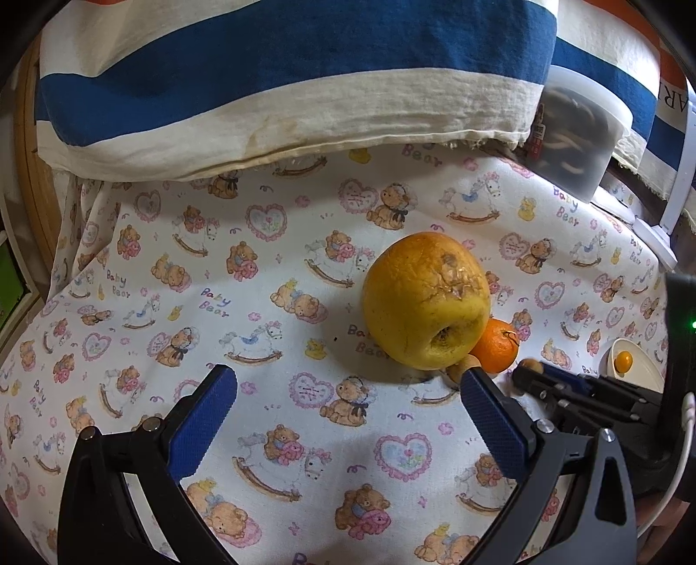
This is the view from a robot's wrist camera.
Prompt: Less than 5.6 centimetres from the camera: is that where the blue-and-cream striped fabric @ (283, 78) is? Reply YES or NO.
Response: NO

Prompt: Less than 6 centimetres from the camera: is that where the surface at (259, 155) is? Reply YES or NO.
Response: NO

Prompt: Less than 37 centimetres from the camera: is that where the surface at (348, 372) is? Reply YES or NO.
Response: YES

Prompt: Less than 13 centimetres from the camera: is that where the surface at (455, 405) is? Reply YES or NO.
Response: NO

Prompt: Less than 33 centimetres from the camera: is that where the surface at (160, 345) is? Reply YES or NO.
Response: YES

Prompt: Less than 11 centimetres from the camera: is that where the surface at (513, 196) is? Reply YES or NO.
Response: NO

